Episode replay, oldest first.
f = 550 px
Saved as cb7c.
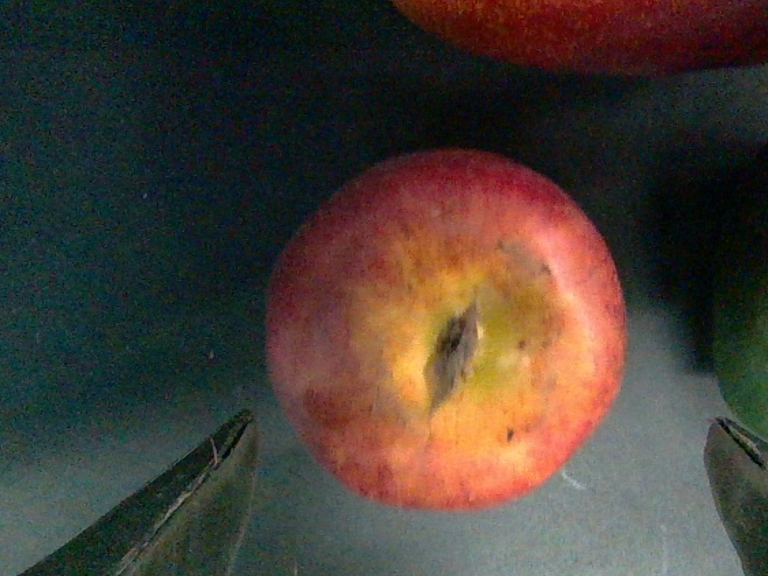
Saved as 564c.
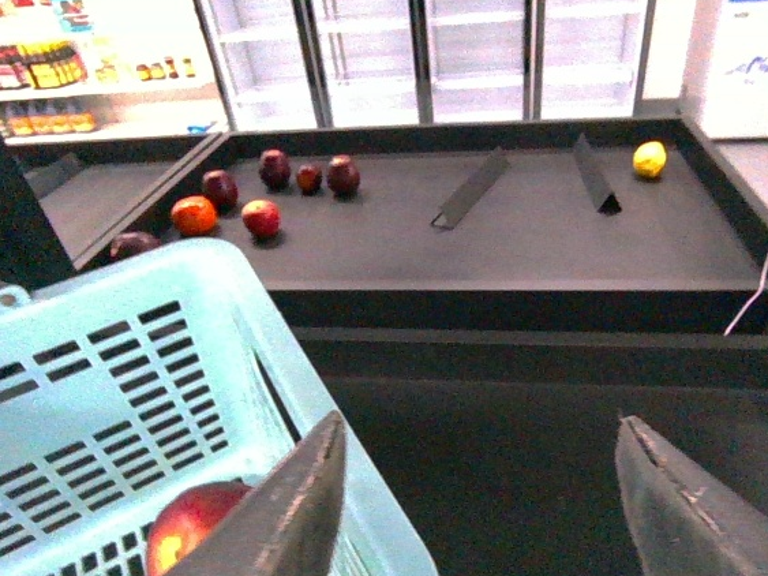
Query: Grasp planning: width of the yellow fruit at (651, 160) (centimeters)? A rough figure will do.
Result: about 7 cm
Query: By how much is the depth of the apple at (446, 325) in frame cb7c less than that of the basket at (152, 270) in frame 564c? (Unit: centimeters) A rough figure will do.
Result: 25 cm
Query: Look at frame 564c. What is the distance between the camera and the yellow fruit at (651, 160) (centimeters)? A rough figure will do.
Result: about 114 cm
